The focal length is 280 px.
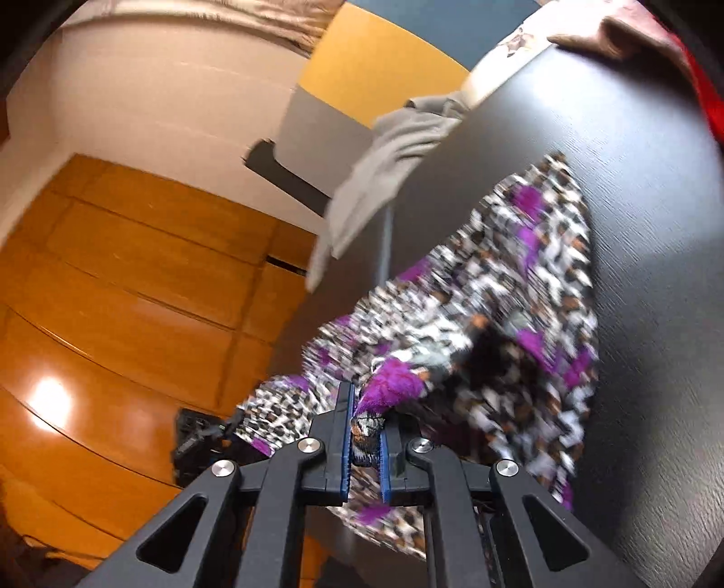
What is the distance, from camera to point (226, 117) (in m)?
0.975

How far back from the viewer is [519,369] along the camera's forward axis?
0.129m

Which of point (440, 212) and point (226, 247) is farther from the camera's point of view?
point (226, 247)

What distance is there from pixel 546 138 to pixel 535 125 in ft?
0.090

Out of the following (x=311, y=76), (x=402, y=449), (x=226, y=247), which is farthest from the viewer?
(x=226, y=247)

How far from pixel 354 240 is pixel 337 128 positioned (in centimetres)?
56.1

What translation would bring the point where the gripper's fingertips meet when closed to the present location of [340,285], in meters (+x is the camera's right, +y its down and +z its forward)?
(-0.035, -0.093, 0.394)

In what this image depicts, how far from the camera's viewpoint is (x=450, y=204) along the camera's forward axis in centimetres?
27.2

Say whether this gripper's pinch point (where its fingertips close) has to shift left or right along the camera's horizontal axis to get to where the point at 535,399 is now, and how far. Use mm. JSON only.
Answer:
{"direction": "right", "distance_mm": 88}

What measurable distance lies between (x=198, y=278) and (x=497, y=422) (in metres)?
1.423

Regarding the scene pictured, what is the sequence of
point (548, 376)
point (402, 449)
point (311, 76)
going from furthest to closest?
point (311, 76), point (548, 376), point (402, 449)

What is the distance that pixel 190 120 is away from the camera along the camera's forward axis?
0.963 meters

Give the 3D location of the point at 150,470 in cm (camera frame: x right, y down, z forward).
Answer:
(-88.4, 65.3, 80.2)

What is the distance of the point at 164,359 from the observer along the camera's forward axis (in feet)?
3.342

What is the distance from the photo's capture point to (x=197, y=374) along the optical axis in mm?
1078

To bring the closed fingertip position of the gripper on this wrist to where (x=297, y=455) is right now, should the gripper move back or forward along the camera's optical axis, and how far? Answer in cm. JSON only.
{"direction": "back", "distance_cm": 5.8}

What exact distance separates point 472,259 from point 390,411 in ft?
0.465

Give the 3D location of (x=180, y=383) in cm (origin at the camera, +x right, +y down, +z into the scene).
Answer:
(-78.0, 29.6, 102.4)

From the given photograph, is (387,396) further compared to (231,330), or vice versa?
(231,330)

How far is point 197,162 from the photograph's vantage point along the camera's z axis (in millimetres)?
1197

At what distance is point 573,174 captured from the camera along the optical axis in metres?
0.134

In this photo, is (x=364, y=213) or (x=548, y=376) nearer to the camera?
(x=548, y=376)

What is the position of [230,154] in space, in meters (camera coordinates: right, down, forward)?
(-0.672, -0.837, 1.175)

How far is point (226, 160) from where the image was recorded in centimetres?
120.2

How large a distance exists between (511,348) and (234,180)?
5.317 ft

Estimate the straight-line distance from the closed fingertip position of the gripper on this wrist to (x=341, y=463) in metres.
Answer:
0.057
